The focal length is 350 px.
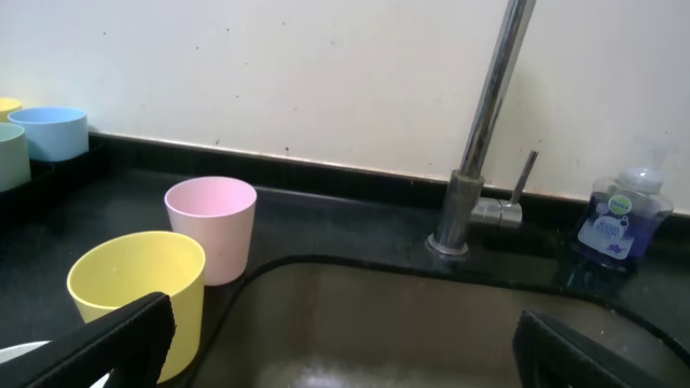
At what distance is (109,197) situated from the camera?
0.380 metres

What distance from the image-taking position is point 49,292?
260 mm

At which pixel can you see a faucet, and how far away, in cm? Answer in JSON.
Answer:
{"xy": [485, 129], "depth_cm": 31.4}

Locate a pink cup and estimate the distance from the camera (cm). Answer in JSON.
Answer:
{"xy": [212, 227], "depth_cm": 25.9}

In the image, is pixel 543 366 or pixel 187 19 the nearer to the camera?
pixel 543 366

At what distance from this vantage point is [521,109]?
0.388 meters

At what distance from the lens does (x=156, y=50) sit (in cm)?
39.2

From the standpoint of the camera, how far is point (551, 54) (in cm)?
36.4

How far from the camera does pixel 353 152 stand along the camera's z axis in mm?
422

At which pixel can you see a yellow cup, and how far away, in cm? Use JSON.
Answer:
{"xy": [188, 313], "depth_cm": 20.2}

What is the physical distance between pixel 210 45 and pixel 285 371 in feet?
1.107

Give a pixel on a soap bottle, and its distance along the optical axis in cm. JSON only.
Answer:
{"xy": [617, 217], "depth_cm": 35.0}

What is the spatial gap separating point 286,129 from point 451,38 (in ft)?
0.676

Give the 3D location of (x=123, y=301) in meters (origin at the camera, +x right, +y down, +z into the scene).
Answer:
(-0.144, 0.067, 0.226)

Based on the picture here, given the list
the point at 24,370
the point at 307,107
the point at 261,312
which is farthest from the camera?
the point at 307,107

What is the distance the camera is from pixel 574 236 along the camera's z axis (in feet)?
1.278

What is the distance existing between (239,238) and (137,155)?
0.245 m

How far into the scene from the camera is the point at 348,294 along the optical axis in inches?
12.44

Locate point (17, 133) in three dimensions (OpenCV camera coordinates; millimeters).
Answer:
(-339, -67, 361)

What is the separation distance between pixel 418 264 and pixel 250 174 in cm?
22.5

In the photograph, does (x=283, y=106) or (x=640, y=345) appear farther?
(x=283, y=106)
